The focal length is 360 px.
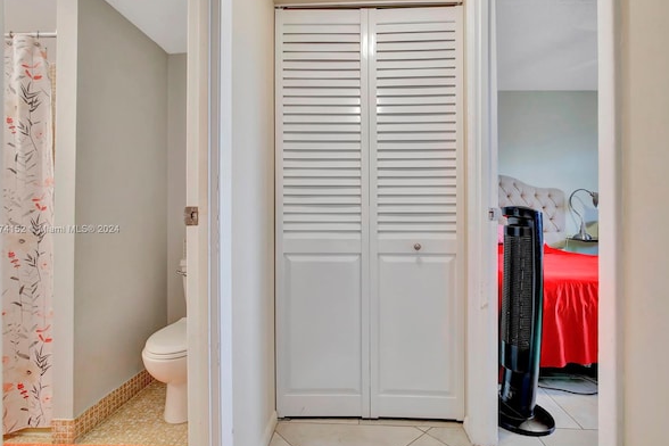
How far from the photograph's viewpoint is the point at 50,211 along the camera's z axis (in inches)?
70.7

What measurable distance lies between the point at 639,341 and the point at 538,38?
2977mm

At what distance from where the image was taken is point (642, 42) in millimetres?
632

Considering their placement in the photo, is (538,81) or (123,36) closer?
(123,36)

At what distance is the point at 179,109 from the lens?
8.37ft

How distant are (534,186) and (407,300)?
2960 mm

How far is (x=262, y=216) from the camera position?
5.62 feet

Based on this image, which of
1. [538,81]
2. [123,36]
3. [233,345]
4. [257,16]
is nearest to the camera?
[233,345]

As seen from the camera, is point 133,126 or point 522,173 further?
point 522,173

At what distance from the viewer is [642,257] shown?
0.62m

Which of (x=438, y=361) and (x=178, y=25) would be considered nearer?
(x=438, y=361)

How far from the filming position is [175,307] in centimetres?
252

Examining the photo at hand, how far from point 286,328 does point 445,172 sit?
1162 mm

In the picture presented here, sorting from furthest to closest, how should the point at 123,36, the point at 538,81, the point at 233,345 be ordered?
the point at 538,81 → the point at 123,36 → the point at 233,345

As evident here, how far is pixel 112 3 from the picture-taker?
1.99m

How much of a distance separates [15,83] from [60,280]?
0.97 meters

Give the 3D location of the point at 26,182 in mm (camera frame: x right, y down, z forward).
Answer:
(-1490, -194, 1761)

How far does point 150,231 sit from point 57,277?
67 centimetres

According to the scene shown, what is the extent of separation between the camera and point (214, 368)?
3.71 ft

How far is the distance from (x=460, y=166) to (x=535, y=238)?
1.68 ft

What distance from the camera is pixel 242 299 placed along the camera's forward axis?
1392 mm

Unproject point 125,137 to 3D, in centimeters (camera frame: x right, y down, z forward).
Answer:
(-123, -50, 214)

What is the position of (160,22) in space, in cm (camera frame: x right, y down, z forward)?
(-103, -120, 218)
